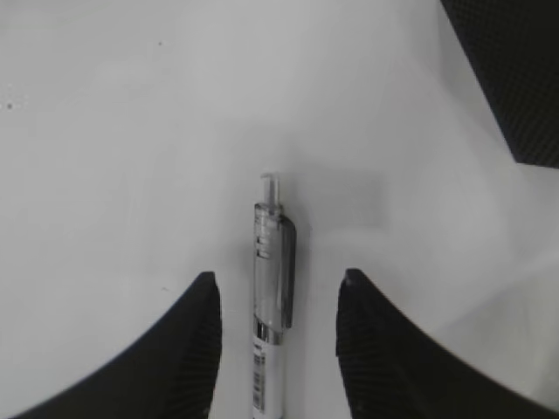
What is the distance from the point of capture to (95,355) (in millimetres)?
174

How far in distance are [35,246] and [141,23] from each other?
96mm

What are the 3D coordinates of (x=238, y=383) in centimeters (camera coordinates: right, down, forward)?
(-1.7, 7.7, 17.3)

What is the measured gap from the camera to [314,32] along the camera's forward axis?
15.5 cm

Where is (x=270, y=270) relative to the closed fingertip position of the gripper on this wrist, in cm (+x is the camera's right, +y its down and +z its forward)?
(-0.3, 0.3, 3.6)

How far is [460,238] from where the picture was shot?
0.528 ft

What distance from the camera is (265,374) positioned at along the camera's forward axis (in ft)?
0.530

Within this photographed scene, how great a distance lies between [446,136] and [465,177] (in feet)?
0.055

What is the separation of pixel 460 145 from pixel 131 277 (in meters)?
0.135

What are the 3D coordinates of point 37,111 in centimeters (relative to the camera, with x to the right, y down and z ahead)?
(-9.2, -3.1, 16.3)

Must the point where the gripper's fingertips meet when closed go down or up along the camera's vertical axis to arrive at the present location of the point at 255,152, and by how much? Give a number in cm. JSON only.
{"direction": "up", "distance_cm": 4.1}

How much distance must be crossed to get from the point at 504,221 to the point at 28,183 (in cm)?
18.1

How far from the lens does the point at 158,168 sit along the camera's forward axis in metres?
0.164

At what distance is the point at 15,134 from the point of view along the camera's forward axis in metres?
0.165

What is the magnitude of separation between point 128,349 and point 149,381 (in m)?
0.013

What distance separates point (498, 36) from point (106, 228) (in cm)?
15.1

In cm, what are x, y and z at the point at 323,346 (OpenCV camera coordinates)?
(1.7, 6.1, 16.9)

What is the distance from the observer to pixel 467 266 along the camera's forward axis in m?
0.162

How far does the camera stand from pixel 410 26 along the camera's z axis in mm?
153

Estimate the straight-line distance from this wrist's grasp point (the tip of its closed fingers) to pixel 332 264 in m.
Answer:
0.049

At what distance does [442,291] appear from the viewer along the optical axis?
0.537ft

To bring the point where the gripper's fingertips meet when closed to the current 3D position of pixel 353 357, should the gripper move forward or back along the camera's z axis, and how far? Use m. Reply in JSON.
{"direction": "back", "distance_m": 0.020}
